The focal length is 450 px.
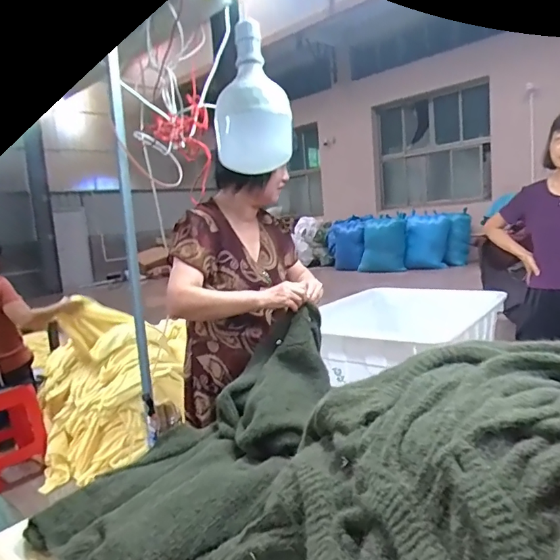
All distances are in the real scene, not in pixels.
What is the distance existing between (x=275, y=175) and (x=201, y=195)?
0.200m

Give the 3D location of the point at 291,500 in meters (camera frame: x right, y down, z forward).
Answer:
(0.014, 0.265, 0.545)

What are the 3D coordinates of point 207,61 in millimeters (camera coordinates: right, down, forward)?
(-223, -677, 1406)

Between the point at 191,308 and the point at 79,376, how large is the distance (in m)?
1.417

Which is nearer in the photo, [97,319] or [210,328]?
[210,328]

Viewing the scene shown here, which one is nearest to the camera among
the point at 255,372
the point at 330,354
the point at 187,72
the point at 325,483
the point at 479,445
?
the point at 479,445

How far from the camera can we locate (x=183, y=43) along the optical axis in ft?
4.494

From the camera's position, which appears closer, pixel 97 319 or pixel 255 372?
pixel 255 372

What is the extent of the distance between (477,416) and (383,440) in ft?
0.359

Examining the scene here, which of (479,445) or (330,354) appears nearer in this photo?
(479,445)

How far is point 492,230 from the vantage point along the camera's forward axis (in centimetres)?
199.1

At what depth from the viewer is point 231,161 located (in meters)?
0.715

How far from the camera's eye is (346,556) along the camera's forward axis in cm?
43.8

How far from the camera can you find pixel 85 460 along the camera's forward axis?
2068 mm

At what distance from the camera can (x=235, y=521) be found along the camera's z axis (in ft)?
2.322

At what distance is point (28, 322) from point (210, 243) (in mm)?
1363

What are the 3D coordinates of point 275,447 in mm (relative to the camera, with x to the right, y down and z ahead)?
(-9, 329, 891)

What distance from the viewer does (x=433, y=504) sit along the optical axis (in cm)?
42.2

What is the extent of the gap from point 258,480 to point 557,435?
1.643ft

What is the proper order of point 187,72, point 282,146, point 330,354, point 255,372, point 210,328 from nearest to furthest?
point 282,146, point 255,372, point 210,328, point 187,72, point 330,354

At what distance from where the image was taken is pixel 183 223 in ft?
3.804

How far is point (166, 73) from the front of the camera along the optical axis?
4.468ft

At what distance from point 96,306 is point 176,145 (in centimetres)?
139.2
